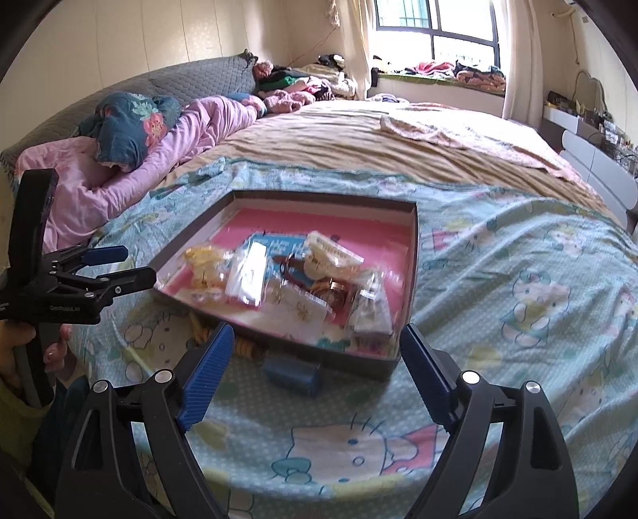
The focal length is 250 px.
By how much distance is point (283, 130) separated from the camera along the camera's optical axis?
2.956 ft

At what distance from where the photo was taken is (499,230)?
27.2cm

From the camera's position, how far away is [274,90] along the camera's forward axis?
5.677 feet

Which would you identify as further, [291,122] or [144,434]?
[291,122]

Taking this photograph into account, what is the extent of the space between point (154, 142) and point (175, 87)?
1.088 meters

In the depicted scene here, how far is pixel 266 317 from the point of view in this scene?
23.5cm

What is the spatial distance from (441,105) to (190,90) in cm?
170.5

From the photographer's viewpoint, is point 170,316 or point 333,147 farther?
point 333,147

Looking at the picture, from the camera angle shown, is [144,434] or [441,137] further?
[441,137]

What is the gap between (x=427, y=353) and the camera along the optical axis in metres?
0.086

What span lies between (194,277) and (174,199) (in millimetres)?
385

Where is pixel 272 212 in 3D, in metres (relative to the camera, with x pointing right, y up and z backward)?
(-0.073, 0.083, -0.389)

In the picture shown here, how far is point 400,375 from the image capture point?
0.178 metres

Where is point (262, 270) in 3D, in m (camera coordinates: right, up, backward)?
(-0.063, -0.009, -0.276)

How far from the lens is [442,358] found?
81mm

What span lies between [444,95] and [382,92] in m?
0.702

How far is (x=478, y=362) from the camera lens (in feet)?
0.544

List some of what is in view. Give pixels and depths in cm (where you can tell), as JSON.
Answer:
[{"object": "small blue box", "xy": [293, 377], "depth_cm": 16.2}, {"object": "window", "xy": [438, 31]}]
